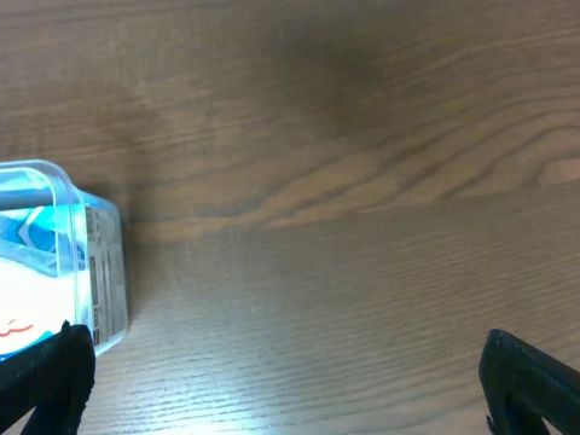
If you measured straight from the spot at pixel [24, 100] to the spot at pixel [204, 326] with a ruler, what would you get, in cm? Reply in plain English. The straight-line distance between the spot at pixel [24, 100] and the spot at pixel [204, 326] is 23.6 centimetres.
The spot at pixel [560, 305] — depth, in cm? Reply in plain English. Seen from the camera, the spot at pixel [560, 305] lies at a depth of 30.5 centimetres.
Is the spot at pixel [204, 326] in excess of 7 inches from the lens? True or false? True.
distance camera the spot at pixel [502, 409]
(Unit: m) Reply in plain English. The spot at pixel [502, 409] appears at a camera distance of 0.087 metres.
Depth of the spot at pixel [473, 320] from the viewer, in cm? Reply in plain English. The range from the camera to the spot at pixel [473, 320] is 30.4 centimetres.
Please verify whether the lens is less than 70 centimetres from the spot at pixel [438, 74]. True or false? True.
